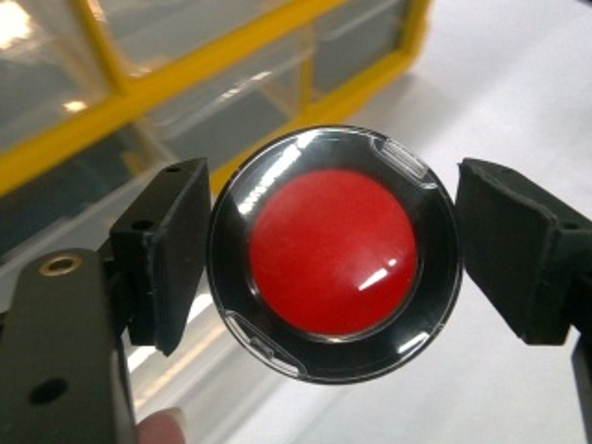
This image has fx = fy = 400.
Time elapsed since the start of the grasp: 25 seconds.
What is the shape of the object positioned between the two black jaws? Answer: The object is round.
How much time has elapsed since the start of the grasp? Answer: 25 seconds
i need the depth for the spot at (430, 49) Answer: 40 centimetres
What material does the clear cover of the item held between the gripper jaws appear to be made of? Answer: Transparent plastic
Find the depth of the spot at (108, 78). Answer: 19 centimetres
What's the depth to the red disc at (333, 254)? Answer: 9 centimetres
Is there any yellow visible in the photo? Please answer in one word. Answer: Yes
